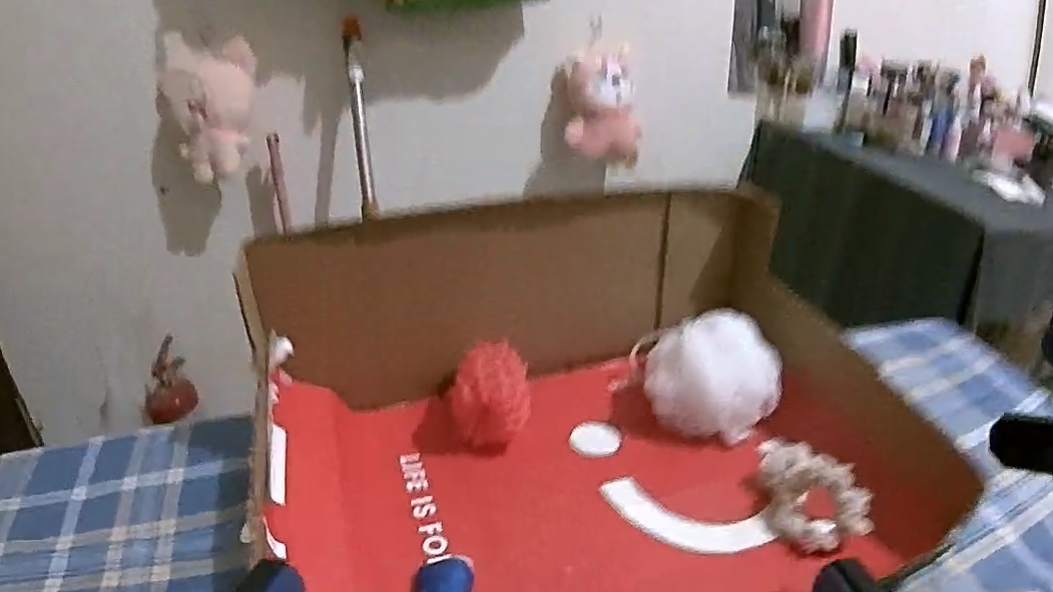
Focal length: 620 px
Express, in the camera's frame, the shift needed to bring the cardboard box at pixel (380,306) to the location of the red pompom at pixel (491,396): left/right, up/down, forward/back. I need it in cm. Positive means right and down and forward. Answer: (7.4, 5.7, -2.1)
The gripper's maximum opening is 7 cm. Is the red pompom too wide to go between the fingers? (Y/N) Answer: N
